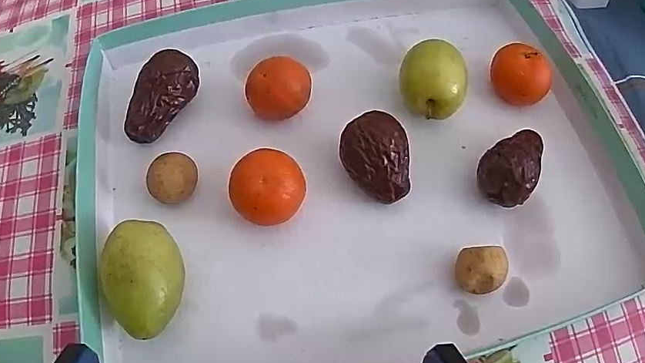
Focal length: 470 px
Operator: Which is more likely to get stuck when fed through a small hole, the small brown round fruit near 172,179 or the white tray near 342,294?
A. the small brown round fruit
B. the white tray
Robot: B.
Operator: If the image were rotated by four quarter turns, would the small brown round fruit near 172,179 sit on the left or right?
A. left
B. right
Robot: A.
